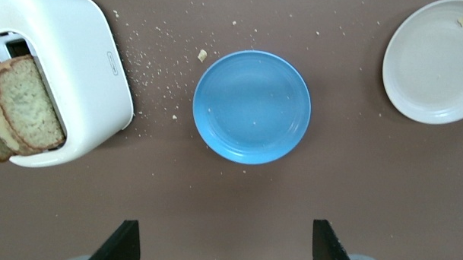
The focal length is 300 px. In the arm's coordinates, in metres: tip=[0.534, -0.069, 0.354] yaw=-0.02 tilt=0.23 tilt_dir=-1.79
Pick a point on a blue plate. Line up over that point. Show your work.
Blue plate: pixel (252, 100)
Going straight down, the gripper lands at: (249, 86)
Offset right in the image: about 0.005 m
Offset up in the image: about -0.025 m
Image right, in the arm's axes = (cos(yaw), sin(yaw)) = (cos(-0.02), sin(-0.02)) = (1.000, -0.020)
Image up, in the arm's axes = (-sin(yaw), cos(yaw)) = (0.020, 1.000)
Move = offset right * image right + offset up * image up = 0.005 * (1.000, -0.020) + (-0.025) * (0.020, 1.000) = (0.005, -0.025) m
Target = tip + move = (0.534, -0.069) + (0.005, -0.025) = (0.539, -0.094) m
Length of the move = sqrt(0.005^2 + (-0.025)^2) = 0.025 m
Lined up before moving (within 0.02 m)? 0.025 >= 0.02, so no
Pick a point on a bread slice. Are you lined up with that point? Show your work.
Bread slice: pixel (31, 130)
Going straight down, the gripper lands at: (249, 86)
Offset right in the image: about -0.247 m
Offset up in the image: about -0.008 m
Image right, in the arm's axes = (cos(yaw), sin(yaw)) = (cos(-0.02), sin(-0.02)) = (1.000, -0.020)
Image up, in the arm's axes = (-sin(yaw), cos(yaw)) = (0.020, 1.000)
Move = offset right * image right + offset up * image up = -0.247 * (1.000, -0.020) + (-0.008) * (0.020, 1.000) = (-0.247, -0.003) m
Target = tip + move = (0.534, -0.069) + (-0.247, -0.003) = (0.287, -0.072) m
Length of the move = sqrt((-0.247)^2 + (-0.003)^2) = 0.247 m
Lined up (within 0.02 m)? 0.247 >= 0.02, so no
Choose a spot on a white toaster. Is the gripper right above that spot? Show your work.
White toaster: pixel (63, 28)
Going straight down, the gripper lands at: (249, 86)
Offset right in the image: about -0.226 m
Offset up in the image: about 0.103 m
Image right, in the arm's axes = (cos(yaw), sin(yaw)) = (cos(-0.02), sin(-0.02)) = (1.000, -0.020)
Image up, in the arm's axes = (-sin(yaw), cos(yaw)) = (0.020, 1.000)
Move = offset right * image right + offset up * image up = -0.226 * (1.000, -0.020) + 0.103 * (0.020, 1.000) = (-0.224, 0.108) m
Target = tip + move = (0.534, -0.069) + (-0.224, 0.108) = (0.310, 0.039) m
Length of the move = sqrt((-0.224)^2 + 0.108^2) = 0.249 m
Lined up (within 0.02 m)? 0.249 >= 0.02, so no
